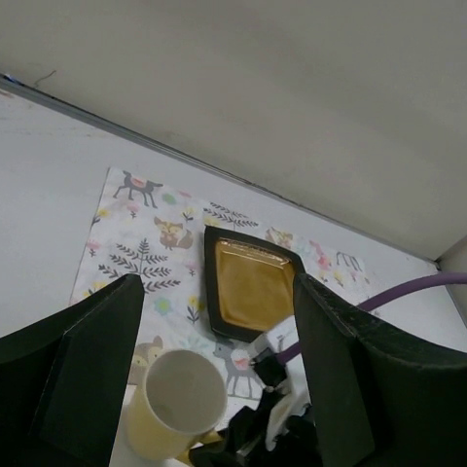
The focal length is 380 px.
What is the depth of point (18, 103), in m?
0.624
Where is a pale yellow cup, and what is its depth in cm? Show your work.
Pixel: (179, 403)
Edge pixels: (132, 446), (213, 364)
Apparent size = sqrt((213 - 132)^2 + (446 - 364)^2) = 115 px
True size ≈ 11.0 cm
Distance from the camera = focal length * true size / apparent size = 380 * 11.0 / 115 = 36.3 cm
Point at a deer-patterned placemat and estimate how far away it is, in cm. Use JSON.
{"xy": [146, 233], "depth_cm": 57.4}
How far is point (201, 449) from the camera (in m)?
0.317
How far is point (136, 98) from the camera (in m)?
0.690
